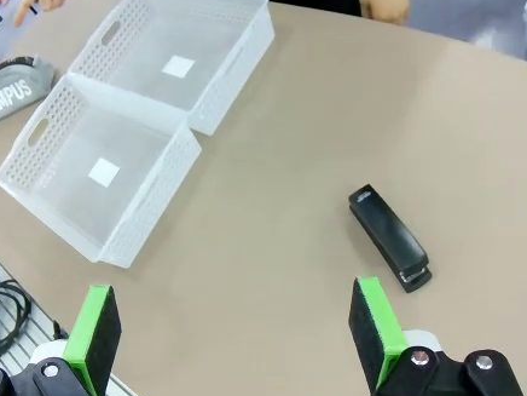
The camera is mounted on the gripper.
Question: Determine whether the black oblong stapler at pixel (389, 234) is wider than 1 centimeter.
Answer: Yes

